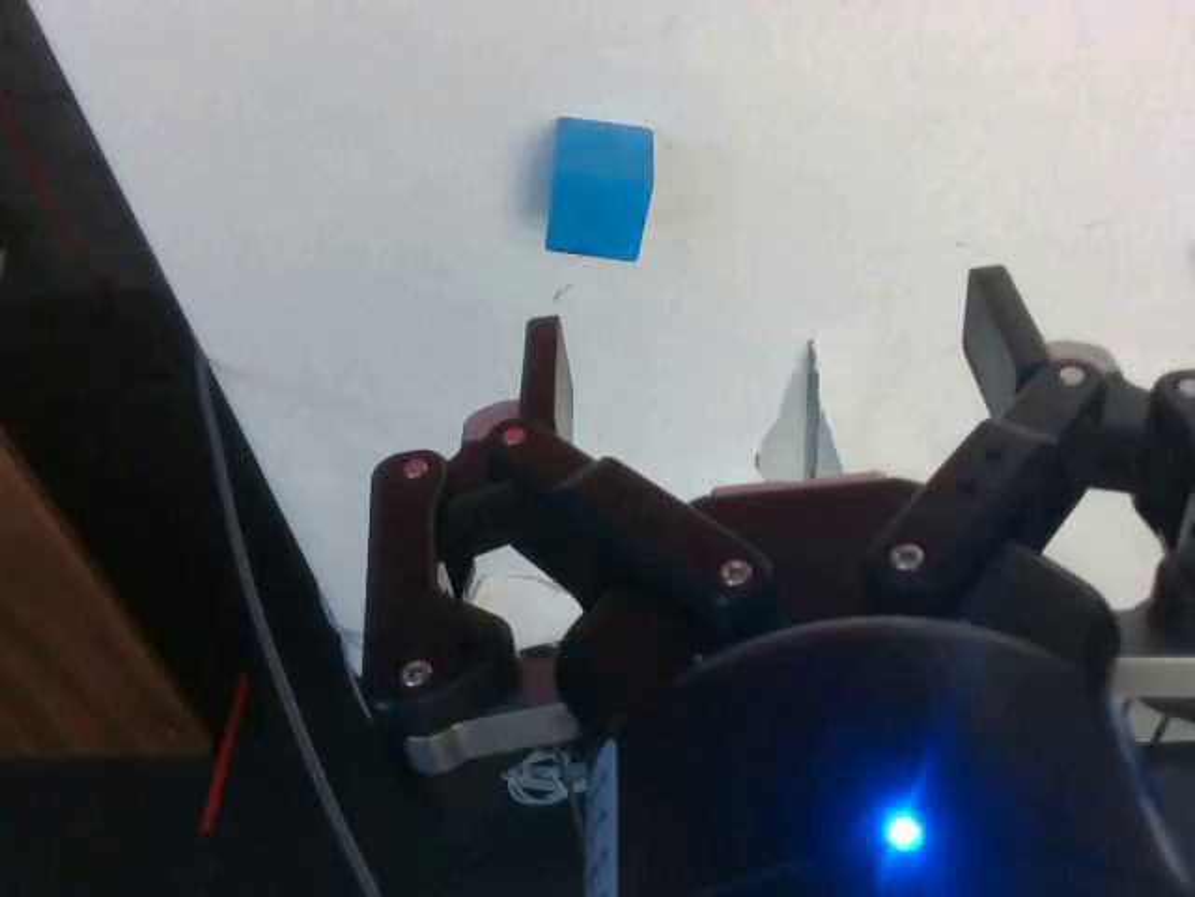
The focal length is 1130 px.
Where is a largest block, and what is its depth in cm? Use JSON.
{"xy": [598, 187], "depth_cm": 55.5}
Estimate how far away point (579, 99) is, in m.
0.571
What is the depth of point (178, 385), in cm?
172.5
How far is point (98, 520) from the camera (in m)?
1.942
